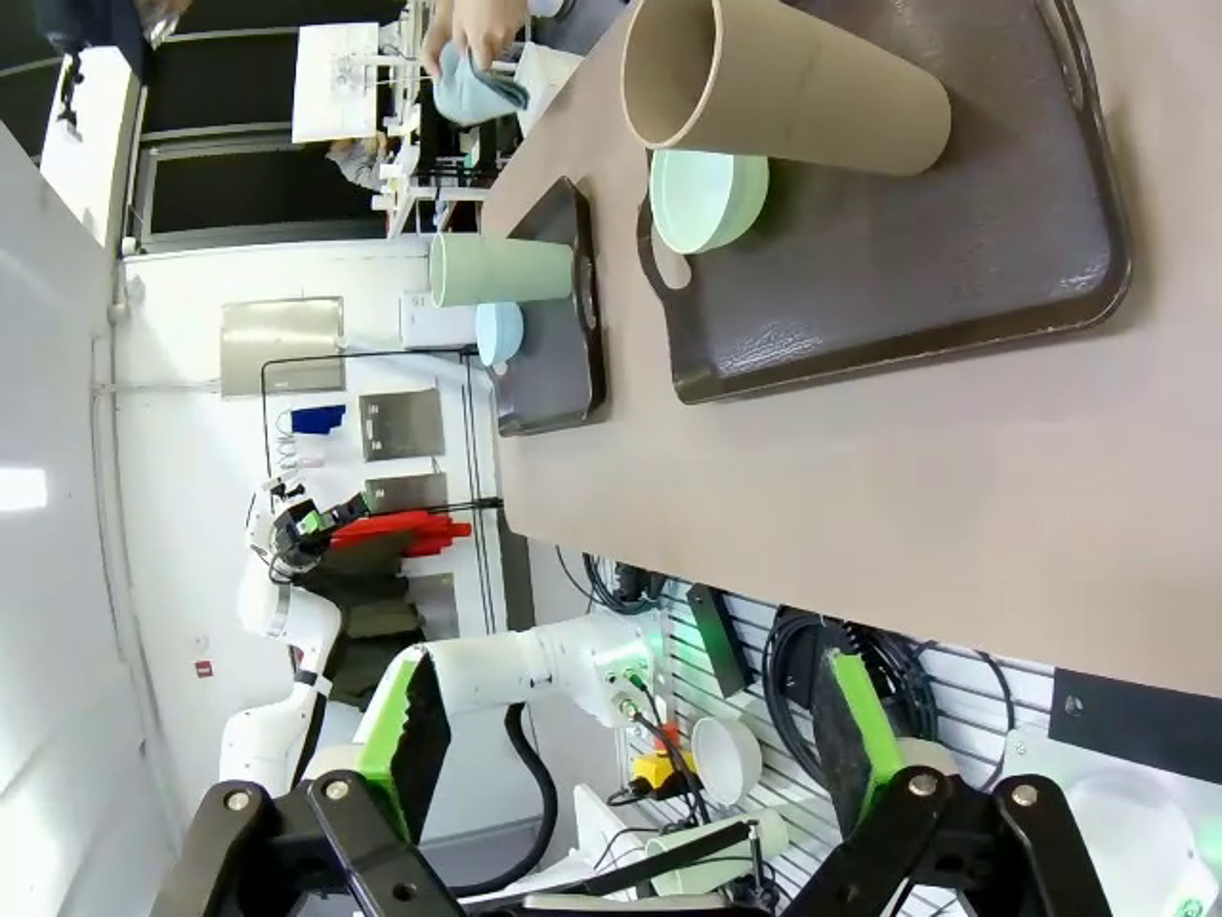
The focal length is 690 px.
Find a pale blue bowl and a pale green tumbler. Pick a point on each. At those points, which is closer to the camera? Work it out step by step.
Pale blue bowl: at (707, 195), depth ≈ 43.8 cm
Pale green tumbler: at (472, 268), depth ≈ 72.2 cm
Depths: 43.8 < 72.2
Closer to the camera: pale blue bowl
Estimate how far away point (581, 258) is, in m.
0.735
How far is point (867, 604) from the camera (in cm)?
42.3
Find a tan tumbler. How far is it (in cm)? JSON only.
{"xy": [722, 75], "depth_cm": 23.6}
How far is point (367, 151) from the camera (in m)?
3.494
